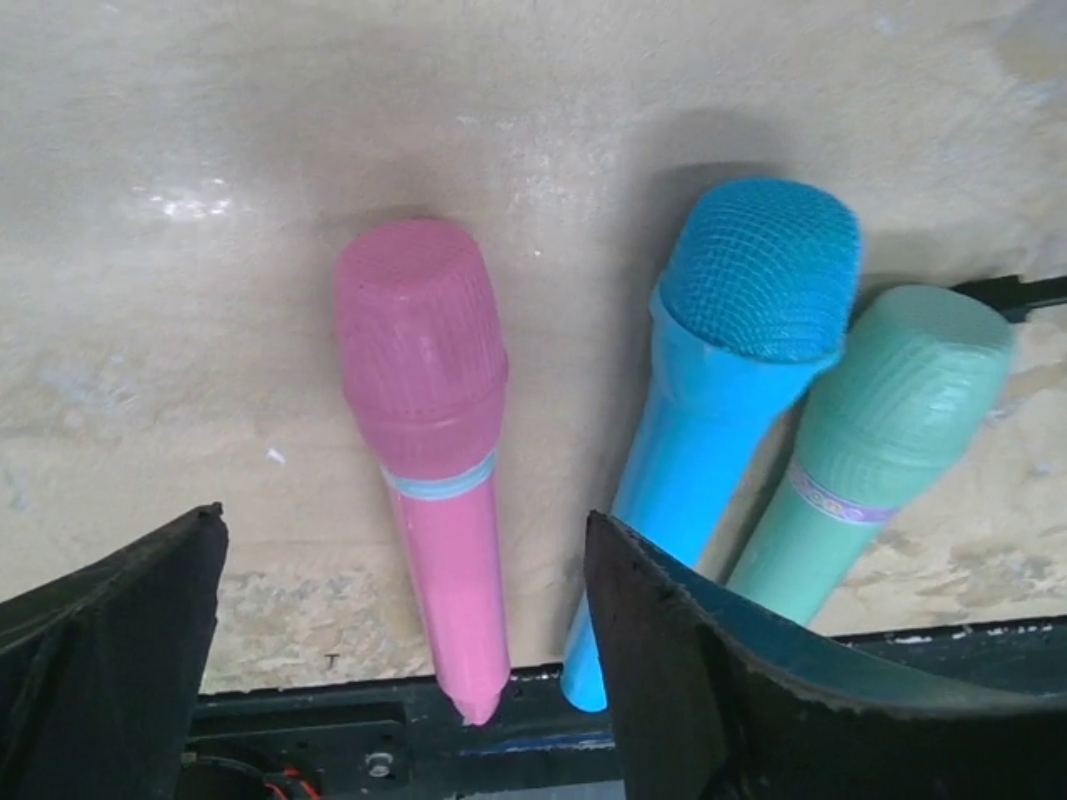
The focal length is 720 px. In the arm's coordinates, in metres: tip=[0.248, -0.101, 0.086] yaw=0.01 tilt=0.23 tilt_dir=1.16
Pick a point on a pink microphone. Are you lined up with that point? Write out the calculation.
Pink microphone: pixel (415, 307)
Going straight down, the gripper lands at: (396, 408)
Offset right in the picture ≈ 0.005 m
Offset up in the picture ≈ 0.028 m
Picture right, in the arm's axes = (cos(yaw), sin(yaw)) = (cos(0.01), sin(0.01)) = (1.000, 0.010)
Picture up, in the arm's axes = (-sin(yaw), cos(yaw)) = (-0.010, 1.000)
Move = offset right * picture right + offset up * picture up = 0.005 * (1.000, 0.010) + 0.028 * (-0.010, 1.000) = (0.005, 0.028) m
Target = tip + move = (0.248, -0.101) + (0.005, 0.028) = (0.253, -0.073) m
Distance to move = sqrt(0.005^2 + 0.028^2) = 0.028 m
Lined up (within 0.02 m)? 0.028 >= 0.02, so no
